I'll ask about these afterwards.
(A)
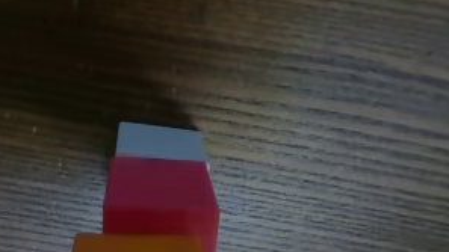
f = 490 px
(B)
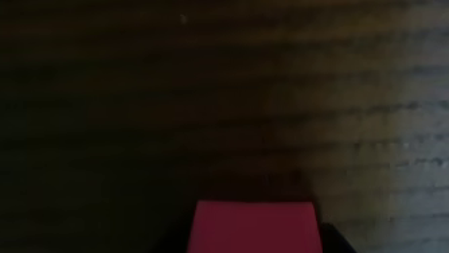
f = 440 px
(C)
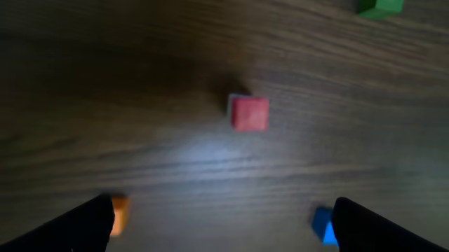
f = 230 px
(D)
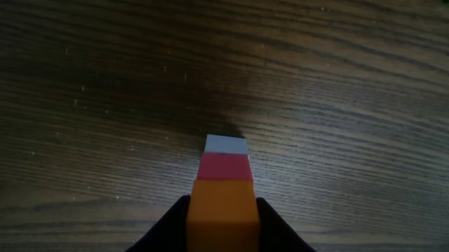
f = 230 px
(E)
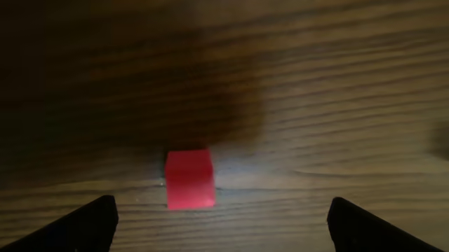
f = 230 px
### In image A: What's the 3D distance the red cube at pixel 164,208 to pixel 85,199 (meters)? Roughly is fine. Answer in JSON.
{"answer_m": 0.06}

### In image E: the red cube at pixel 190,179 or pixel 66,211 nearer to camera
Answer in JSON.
{"answer": "red cube at pixel 190,179"}

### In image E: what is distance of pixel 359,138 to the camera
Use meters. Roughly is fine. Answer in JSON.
{"answer_m": 0.16}

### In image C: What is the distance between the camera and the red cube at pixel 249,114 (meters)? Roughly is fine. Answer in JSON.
{"answer_m": 0.18}

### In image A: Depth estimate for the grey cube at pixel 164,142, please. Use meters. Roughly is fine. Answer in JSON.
{"answer_m": 0.14}

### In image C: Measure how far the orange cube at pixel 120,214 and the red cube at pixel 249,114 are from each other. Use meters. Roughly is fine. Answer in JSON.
{"answer_m": 0.16}

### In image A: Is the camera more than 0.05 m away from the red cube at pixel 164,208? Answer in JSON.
{"answer": true}

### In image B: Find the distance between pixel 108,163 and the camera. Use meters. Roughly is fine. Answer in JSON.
{"answer_m": 0.10}

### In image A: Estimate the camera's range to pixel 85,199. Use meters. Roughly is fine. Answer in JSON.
{"answer_m": 0.16}

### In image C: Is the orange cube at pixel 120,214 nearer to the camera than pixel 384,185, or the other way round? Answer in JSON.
{"answer": "orange cube at pixel 120,214"}

